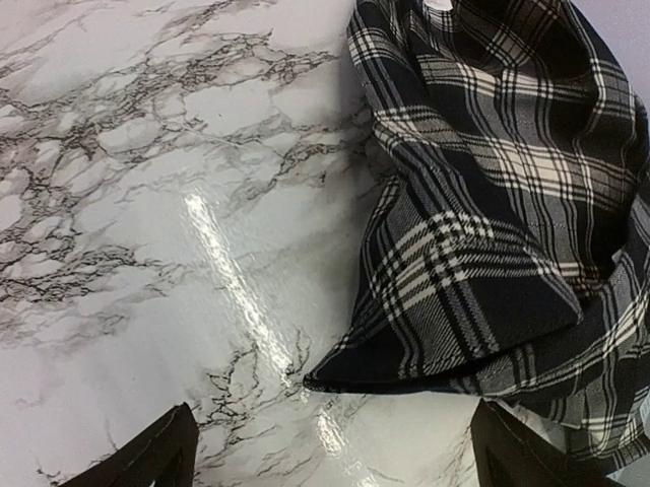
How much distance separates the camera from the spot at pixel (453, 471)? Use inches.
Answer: Roughly 7.0 inches.
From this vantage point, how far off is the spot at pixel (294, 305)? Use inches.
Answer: Roughly 7.0 inches.
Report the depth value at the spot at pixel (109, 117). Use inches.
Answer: Roughly 6.8 inches.
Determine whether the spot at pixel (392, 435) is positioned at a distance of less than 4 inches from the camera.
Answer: No.
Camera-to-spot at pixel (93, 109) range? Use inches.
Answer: Roughly 6.7 inches.
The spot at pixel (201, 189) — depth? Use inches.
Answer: Roughly 7.1 inches.
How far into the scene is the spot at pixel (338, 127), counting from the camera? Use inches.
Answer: Roughly 8.7 inches.
